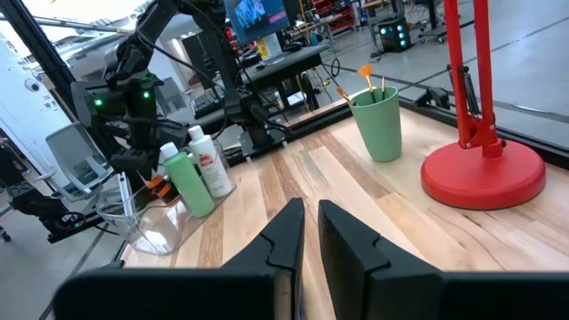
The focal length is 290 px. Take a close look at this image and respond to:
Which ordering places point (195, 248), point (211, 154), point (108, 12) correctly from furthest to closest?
point (108, 12), point (211, 154), point (195, 248)

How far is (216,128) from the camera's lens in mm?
1059

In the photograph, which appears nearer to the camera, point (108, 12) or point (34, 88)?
point (34, 88)

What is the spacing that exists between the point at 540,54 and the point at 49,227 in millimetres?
3978

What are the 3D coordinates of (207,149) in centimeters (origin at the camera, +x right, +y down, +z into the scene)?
(-16.7, -2.7, 61.4)

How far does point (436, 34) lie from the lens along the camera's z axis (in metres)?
4.47

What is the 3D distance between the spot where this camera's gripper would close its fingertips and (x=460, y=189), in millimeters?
349

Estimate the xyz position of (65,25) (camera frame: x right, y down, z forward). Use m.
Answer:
(-3.161, -1.960, 4.106)

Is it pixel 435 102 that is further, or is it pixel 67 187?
pixel 67 187

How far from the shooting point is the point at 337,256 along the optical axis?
3.13 inches

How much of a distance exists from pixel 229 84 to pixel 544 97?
2596mm

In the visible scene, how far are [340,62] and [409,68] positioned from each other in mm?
1428

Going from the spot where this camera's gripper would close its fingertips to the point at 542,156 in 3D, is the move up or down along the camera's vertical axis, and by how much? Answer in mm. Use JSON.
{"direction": "up", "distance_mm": 26}

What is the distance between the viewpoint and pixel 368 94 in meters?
0.55

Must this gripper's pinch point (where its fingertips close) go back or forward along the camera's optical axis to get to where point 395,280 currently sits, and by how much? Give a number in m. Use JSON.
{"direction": "back", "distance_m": 0.060}

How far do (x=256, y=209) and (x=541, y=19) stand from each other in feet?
15.57

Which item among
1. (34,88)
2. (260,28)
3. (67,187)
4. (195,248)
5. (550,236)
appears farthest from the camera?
(34,88)

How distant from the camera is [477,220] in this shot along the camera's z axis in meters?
0.36

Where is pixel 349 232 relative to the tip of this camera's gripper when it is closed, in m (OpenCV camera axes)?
(0.006, 0.000, -0.032)

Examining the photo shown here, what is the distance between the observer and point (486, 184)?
0.37 m

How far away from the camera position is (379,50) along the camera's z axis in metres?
4.98

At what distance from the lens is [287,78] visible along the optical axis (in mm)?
1257

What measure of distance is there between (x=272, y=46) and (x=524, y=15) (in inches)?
172.86

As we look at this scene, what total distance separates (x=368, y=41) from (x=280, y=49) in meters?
4.53

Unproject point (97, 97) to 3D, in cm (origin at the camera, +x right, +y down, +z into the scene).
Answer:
(-31.2, -10.7, 47.5)

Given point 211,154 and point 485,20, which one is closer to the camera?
point 485,20

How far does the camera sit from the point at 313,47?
1309mm
